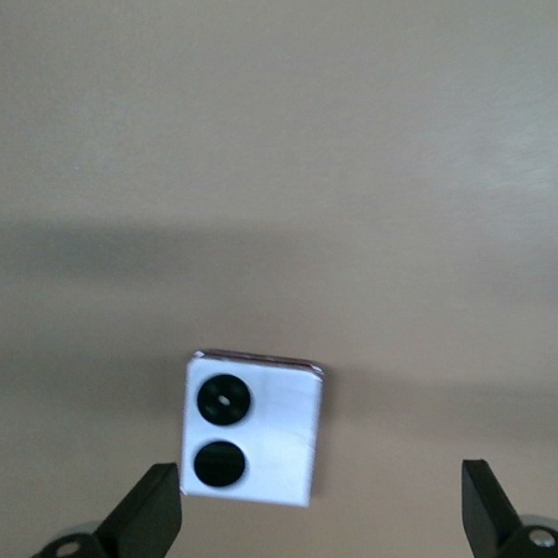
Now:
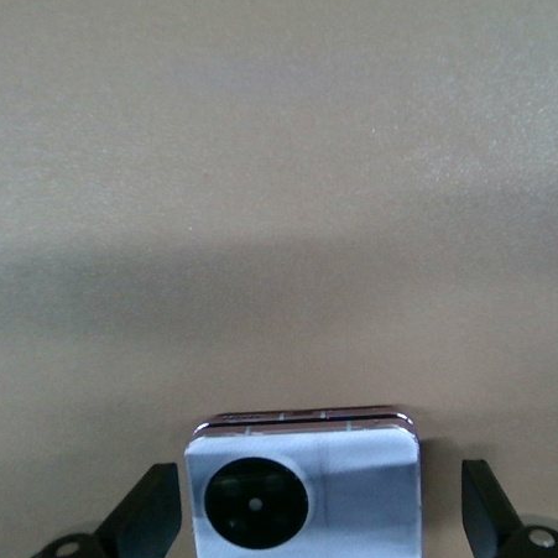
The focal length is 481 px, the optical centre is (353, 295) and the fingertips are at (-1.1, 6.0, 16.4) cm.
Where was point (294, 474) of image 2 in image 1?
[248, 387]
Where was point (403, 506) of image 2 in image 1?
[307, 416]
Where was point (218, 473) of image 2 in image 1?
[205, 379]
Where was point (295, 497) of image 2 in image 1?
[245, 400]
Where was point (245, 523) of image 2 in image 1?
[215, 410]
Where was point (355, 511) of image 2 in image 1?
[278, 414]
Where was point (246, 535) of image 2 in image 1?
[215, 417]
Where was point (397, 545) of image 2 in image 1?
[299, 437]
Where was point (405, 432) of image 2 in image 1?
[313, 374]
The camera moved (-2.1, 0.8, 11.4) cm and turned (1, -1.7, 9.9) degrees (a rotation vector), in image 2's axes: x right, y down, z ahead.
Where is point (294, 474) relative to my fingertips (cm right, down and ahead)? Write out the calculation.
In image 1: (248, 387)
Lens distortion: small
Without the rotation = (248, 387) rotated by (-1, 1.7, -9.9) degrees = (280, 411)
Disparity in y = 411 − 474 = -63 px
Pixels from centre = 411 − 295 = 116 px
Depth = (focal length × move down − pixels from centre × move ahead) / disparity = (481 × 0.8 − 116 × 11.4) / (-63) = (384.8 − 1322.4) / (-63) = -937.6 / (-63) = 14.9 cm
Right of the camera = (x − centre x) × depth / focal length = (294 − 353) × 14.9 / 481 = -1.8 cm
Down from the camera = (y − centre y) × depth / focal length = (474 − 295) × 14.9 / 481 = 5.5 cm
From the fingertips = (right, down, depth) − fingertips = (-1.8, 5.5, 14.9) − (-1.1, 6.0, 16.4) = (-0.7, -0.5, -1.5) cm
Would closing now pinch that exact spot? yes
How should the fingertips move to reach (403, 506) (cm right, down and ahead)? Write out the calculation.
In image 1: (307, 416)
Lens distortion: small
Without the rotation = (307, 416) rotated by (-1, 1.7, -9.9) degrees = (343, 430)
Disparity in y = 430 − 506 = -76 px
Pixels from centre = 430 − 295 = 135 px
Depth = (focal length × move down − pixels from centre × move ahead) / disparity = (481 × 0.8 − 135 × 11.4) / (-76) = (384.8 − 1539) / (-76) = -1154.2 / (-76) = 15.2 cm
Right of the camera = (x − centre x) × depth / focal length = (403 − 353) × 15.2 / 481 = 1.6 cm
Down from the camera = (y − centre y) × depth / focal length = (506 − 295) × 15.2 / 481 = 6.7 cm
From the fingertips = (right, down, depth) − fingertips = (1.6, 6.7, 15.2) − (-1.1, 6.0, 16.4) = (2.7, 0.7, -1.2) cm
Would closing now pinch that exact spot? maybe
